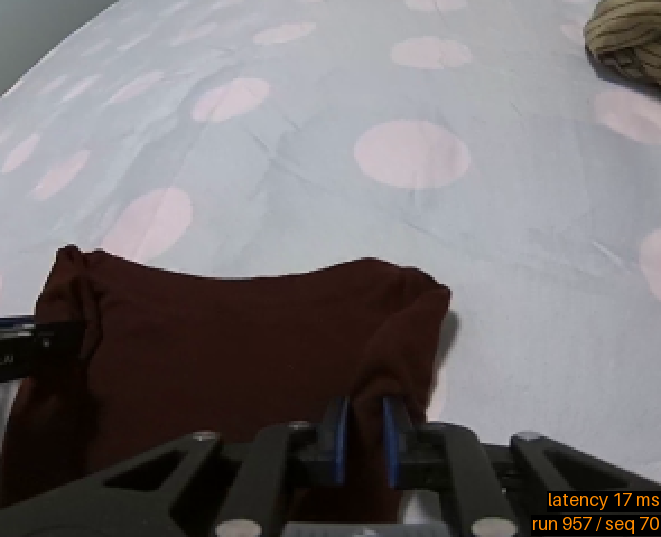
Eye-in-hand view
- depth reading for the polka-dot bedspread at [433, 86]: 30.6 centimeters
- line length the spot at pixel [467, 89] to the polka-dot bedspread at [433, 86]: 2.6 centimeters
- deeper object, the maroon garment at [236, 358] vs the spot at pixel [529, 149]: The spot at pixel [529, 149]
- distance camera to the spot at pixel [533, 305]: 18.0 centimeters
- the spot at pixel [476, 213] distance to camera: 22.0 centimeters
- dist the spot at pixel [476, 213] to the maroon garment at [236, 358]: 14.2 centimeters
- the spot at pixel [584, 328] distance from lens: 16.7 centimeters
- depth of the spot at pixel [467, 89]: 29.6 centimeters
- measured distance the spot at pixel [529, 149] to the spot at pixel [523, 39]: 18.1 centimeters
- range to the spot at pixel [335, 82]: 33.7 centimeters
